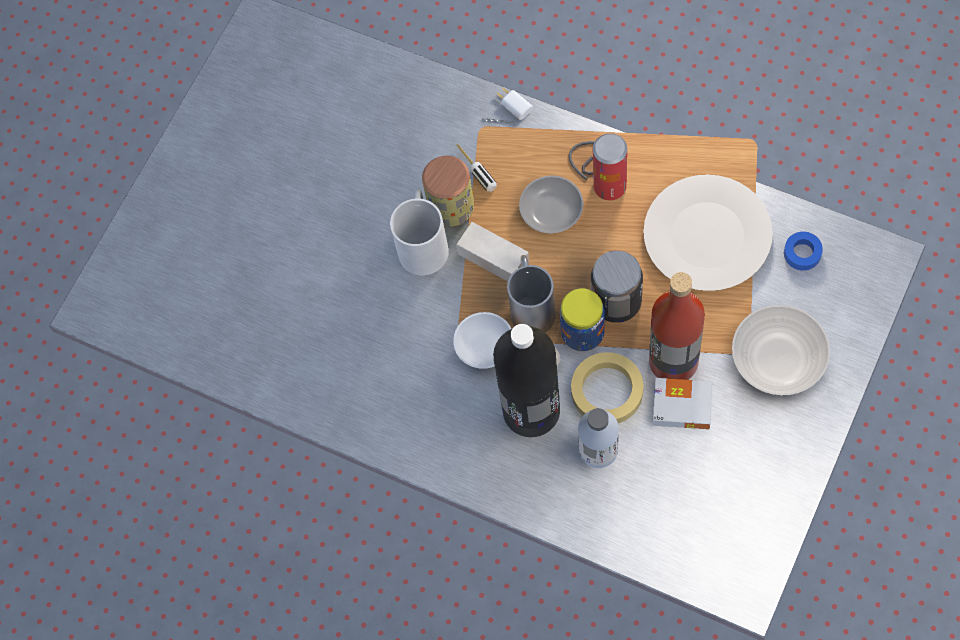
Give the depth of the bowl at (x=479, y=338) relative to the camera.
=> Around 8.9 ft
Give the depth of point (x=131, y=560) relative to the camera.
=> Around 11.5 ft
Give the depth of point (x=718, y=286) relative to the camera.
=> Around 8.8 ft
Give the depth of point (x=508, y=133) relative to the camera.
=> Around 9.3 ft
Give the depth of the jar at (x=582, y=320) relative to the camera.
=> Around 8.5 ft
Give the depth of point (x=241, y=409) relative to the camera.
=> Around 8.8 ft
